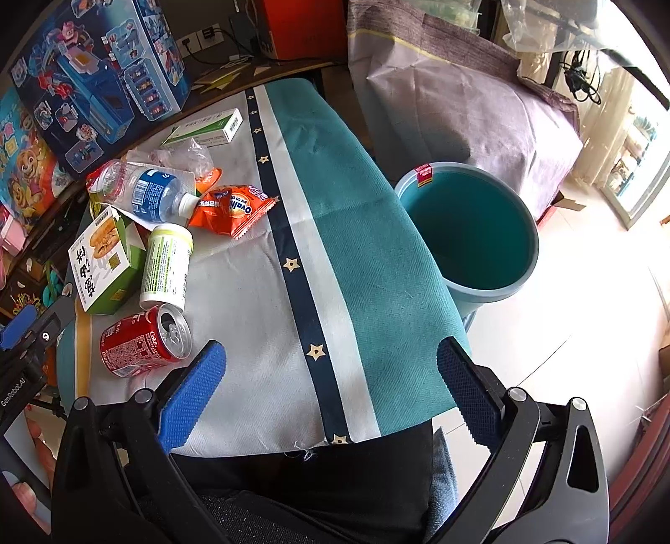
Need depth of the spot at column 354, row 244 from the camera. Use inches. 10.5 in
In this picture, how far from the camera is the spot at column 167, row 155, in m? 0.296 m
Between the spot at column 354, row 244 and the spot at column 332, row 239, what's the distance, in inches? 1.0 in
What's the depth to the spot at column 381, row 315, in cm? 23.3 cm
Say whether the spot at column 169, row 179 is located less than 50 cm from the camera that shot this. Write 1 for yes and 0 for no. 1
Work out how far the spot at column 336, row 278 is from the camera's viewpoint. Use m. 0.253 m
